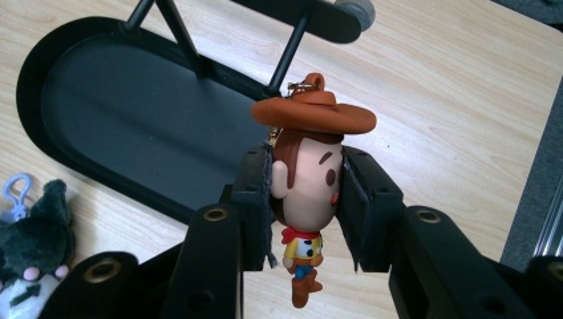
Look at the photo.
The depth of the cowboy keychain seen at 306,193 is 9.1 cm.
The image puts point 335,172 at a depth of 9.4 cm.
Of the pair point 308,237 and point 473,222, the one farther out is point 473,222.
The camera depth at point 235,61 is 31.8 cm.
The estimated distance from the cowboy keychain seen at 306,193 to point 49,79 is 34.2 cm.
From the look of it, point 29,39 is 31.0 cm from the camera.
In this image, the depth of point 146,41 is roughly 30.8 cm.
Seen from the camera, point 49,79 lies at a depth of 30.2 cm.
